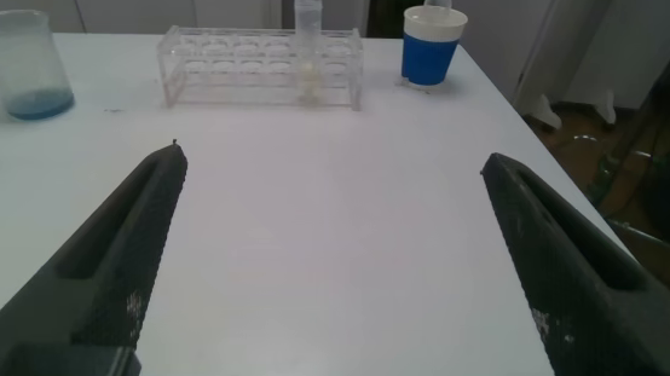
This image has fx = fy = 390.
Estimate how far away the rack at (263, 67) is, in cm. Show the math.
Actual span ~ 23.9 cm
Edge pixels: (159, 66), (361, 69)
Apparent span = sqrt((361 - 159)**2 + (69 - 66)**2) = 202 px
Depth = focal length * actual span / apparent span = 390 * 23.9 / 202 = 46.1 cm
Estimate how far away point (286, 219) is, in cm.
33.9
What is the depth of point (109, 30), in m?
1.389
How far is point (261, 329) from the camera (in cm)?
26.4
